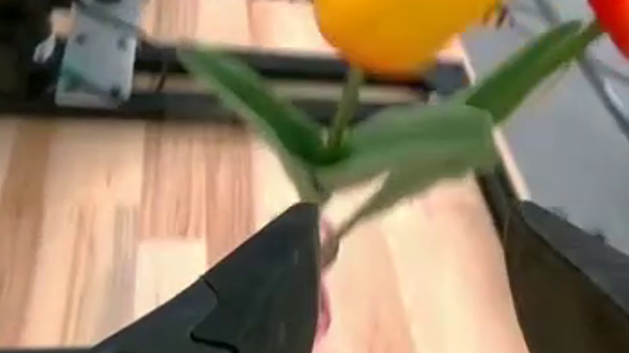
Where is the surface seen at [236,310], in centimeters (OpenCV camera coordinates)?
(-0.8, 1.5, 6.7)

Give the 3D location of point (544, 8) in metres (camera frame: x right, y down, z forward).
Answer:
(0.985, -0.720, 2.383)

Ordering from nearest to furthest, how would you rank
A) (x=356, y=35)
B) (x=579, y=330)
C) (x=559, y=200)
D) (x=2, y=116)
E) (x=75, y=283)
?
(x=579, y=330), (x=356, y=35), (x=75, y=283), (x=2, y=116), (x=559, y=200)

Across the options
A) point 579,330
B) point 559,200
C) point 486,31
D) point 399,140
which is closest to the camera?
point 579,330

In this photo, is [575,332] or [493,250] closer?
[575,332]

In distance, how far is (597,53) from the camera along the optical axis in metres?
2.284

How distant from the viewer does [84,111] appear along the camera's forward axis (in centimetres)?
44.9

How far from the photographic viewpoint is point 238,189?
44.1cm

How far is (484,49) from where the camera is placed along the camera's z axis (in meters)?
2.101

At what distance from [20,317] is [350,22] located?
0.324 m

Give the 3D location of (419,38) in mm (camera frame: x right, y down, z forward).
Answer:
(19, -25, 102)

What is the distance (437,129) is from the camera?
15.1 cm

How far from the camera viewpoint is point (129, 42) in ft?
1.542

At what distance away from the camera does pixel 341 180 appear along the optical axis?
0.165m

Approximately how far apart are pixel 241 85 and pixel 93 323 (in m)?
0.258

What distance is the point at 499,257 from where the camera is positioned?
0.447 metres

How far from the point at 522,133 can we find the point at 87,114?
5.457ft

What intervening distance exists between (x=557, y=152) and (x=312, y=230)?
1921 millimetres

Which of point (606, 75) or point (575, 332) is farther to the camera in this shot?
point (606, 75)

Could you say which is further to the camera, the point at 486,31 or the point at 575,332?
the point at 486,31

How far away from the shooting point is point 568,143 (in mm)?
1885

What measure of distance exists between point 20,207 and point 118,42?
148 mm

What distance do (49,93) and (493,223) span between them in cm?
35.3
